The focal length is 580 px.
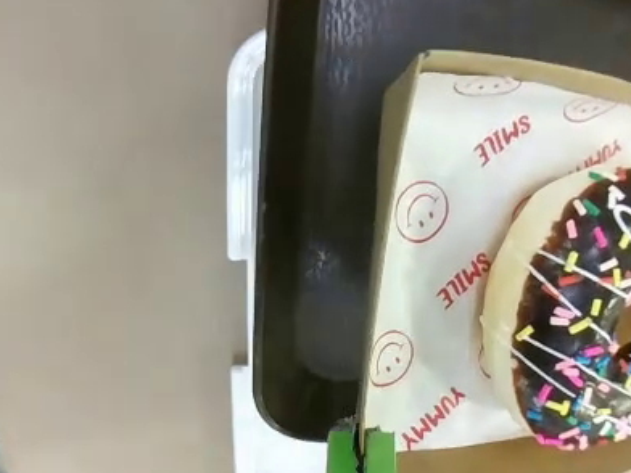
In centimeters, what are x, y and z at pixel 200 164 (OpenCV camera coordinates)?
(-9.1, -5.8, 45.7)

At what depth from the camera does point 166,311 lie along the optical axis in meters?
0.492

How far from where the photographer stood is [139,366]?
505mm

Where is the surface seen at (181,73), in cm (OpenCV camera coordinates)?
(-10.3, -12.8, 43.5)

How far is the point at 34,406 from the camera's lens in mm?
509

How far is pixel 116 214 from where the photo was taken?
46.4 cm

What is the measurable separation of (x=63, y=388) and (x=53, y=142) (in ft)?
0.755

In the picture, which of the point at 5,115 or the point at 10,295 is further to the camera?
the point at 10,295

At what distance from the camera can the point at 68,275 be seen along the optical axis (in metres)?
0.474

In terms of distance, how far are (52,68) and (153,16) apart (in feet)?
0.297

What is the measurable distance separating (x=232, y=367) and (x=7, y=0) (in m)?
0.374

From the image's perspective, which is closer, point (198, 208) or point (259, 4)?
point (259, 4)

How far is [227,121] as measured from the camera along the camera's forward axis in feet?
1.472

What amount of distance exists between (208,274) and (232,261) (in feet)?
0.077

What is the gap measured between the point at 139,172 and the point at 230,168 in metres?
0.081

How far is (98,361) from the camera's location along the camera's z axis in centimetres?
50.1

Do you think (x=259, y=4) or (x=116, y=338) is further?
(x=116, y=338)

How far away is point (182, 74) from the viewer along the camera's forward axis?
17.13 inches

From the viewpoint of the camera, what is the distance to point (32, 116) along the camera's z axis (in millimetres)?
433

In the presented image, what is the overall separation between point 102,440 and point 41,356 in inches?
4.15

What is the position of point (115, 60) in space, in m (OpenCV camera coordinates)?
(-0.155, -0.140, 0.427)
